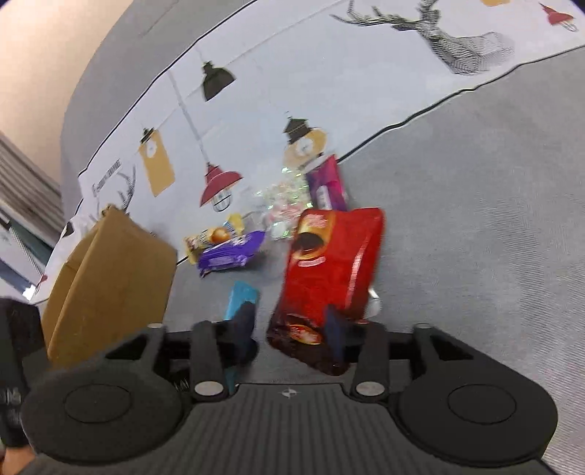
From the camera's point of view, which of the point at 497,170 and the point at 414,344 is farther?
the point at 497,170

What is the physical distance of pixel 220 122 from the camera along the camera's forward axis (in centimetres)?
35.2

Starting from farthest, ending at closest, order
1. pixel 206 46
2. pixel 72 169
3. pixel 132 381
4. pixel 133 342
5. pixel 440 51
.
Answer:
pixel 72 169
pixel 206 46
pixel 440 51
pixel 133 342
pixel 132 381

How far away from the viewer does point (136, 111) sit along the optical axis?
401 mm

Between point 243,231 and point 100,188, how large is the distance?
419 mm

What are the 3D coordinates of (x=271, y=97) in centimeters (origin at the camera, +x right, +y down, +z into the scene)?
(-2.7, -19.8, 32.2)

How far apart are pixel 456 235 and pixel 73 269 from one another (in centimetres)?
63.4

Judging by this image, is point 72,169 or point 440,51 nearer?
point 440,51

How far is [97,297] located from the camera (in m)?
0.250

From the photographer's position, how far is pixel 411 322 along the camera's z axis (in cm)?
14.1

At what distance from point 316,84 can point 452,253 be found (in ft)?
0.869

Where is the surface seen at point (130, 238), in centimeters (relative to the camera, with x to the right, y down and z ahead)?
(-21.9, -1.3, 32.4)

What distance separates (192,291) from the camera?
1.014 ft

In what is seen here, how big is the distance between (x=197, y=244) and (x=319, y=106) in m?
0.223

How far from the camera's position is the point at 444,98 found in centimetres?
21.8

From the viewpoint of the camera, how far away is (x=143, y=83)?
0.383m

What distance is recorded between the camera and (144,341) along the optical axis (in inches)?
3.06

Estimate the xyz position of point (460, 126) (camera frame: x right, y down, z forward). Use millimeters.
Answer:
(148, -107, 191)

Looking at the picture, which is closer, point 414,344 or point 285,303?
point 414,344

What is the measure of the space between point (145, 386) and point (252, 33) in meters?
0.435

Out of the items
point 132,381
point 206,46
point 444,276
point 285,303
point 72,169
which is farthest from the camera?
point 72,169

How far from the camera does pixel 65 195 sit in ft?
1.999
